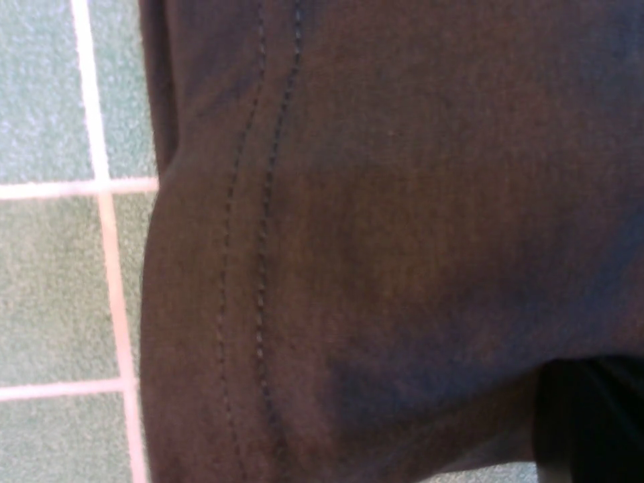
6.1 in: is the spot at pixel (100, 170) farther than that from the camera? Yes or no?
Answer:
No.
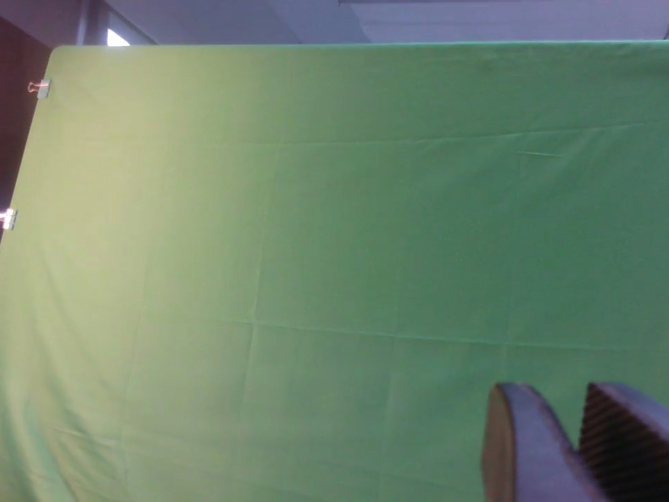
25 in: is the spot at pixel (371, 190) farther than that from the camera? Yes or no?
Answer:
Yes.
